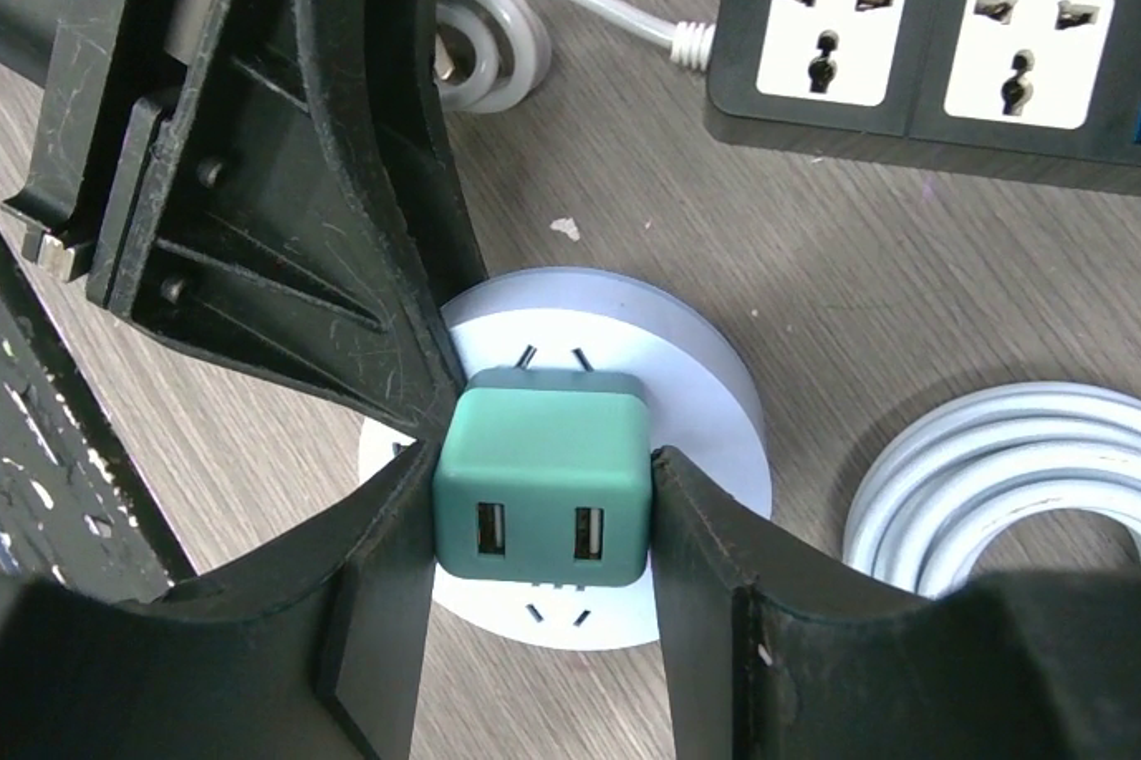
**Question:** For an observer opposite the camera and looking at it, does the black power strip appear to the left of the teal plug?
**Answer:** Yes

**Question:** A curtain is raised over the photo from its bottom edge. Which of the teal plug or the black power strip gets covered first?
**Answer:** The teal plug

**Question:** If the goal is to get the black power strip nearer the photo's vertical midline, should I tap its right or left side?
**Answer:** Right

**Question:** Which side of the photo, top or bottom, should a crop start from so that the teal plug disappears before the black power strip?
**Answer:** Bottom

